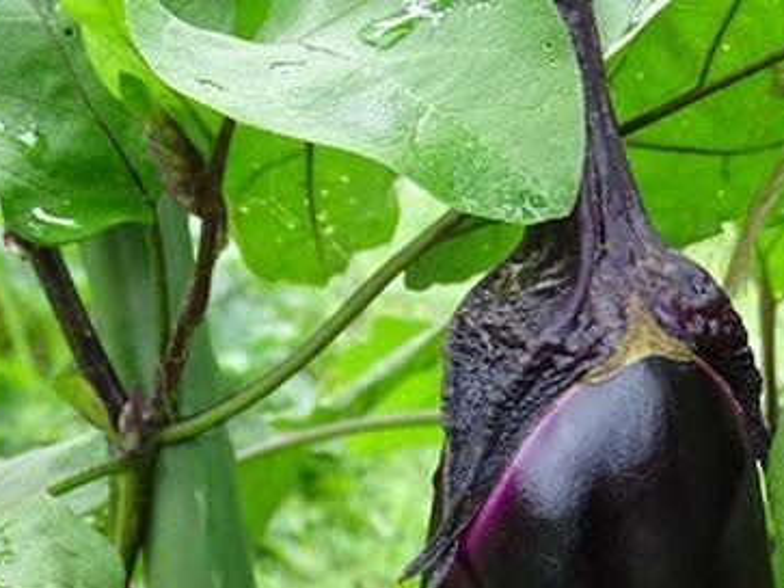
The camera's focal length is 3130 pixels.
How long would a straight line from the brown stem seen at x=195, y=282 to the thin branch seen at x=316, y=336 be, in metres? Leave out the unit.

0.023

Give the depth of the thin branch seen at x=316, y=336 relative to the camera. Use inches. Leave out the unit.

19.1

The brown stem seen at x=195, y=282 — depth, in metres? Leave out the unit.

0.474

